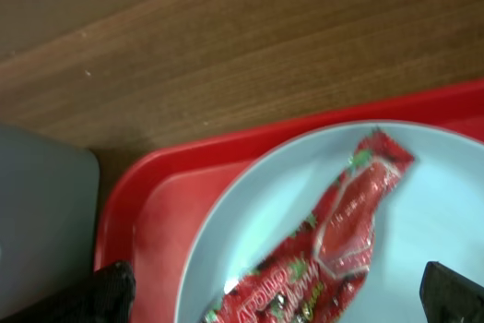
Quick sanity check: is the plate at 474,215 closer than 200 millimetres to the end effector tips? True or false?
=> True
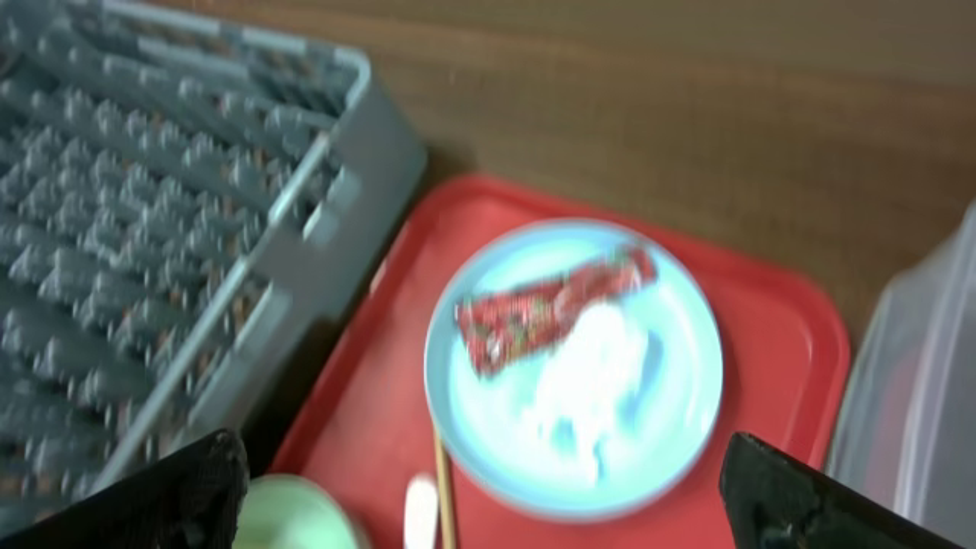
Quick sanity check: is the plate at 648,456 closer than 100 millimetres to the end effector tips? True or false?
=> False
